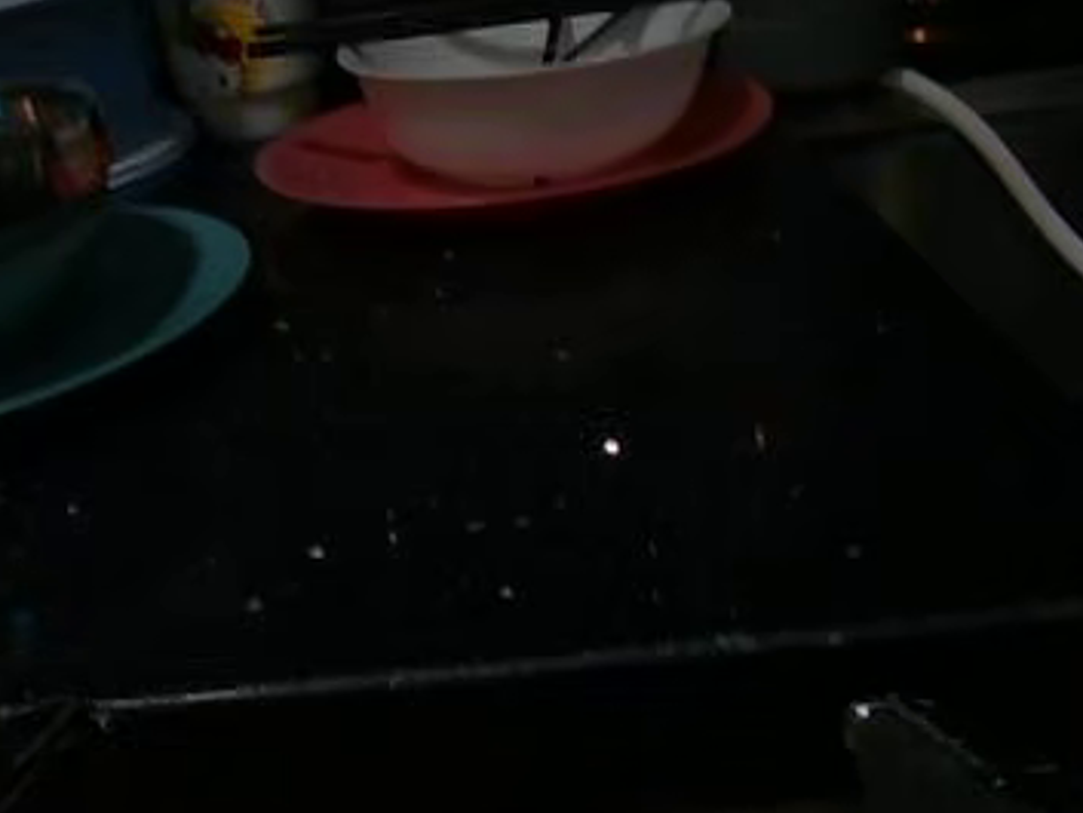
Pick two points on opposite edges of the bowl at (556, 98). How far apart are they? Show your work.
Actual size ≈ 12.7 cm
Edges: (377, 122), (697, 80)
Size in pixels = √((697 − 377)² + (122 − 80)²) = 323 px
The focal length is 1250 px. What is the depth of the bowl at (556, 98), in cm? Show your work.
Depth = focal length × actual size / size in pixels = 1250 × 12.7 / 323 = 49.1 cm
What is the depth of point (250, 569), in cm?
29.4
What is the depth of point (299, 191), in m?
0.50
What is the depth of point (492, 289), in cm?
42.9
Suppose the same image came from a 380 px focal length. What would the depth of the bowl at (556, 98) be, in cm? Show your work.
Depth = focal length × actual size / size in pixels = 380 × 12.7 / 323 = 14.9 cm
